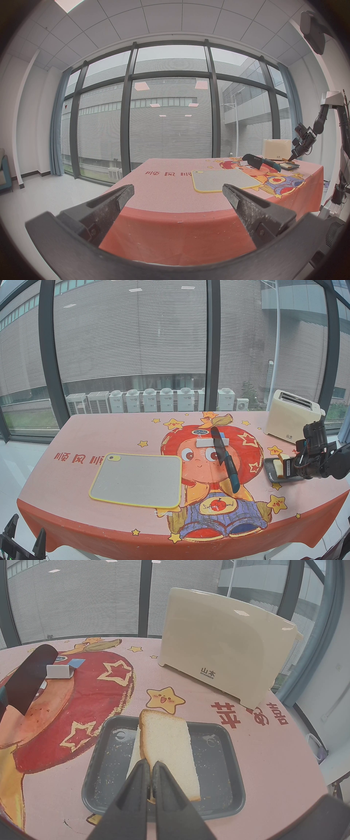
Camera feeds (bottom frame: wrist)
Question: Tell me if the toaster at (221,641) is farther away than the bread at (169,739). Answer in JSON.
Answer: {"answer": true}

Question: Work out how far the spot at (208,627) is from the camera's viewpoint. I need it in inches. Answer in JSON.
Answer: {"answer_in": 7.5}

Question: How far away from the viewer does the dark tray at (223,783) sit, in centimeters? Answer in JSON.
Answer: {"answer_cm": 12.6}

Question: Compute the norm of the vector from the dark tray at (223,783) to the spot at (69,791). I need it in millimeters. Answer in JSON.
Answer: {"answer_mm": 162}

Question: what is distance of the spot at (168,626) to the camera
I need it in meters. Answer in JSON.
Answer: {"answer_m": 0.220}

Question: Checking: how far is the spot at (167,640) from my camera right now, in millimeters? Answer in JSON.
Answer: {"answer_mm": 239}

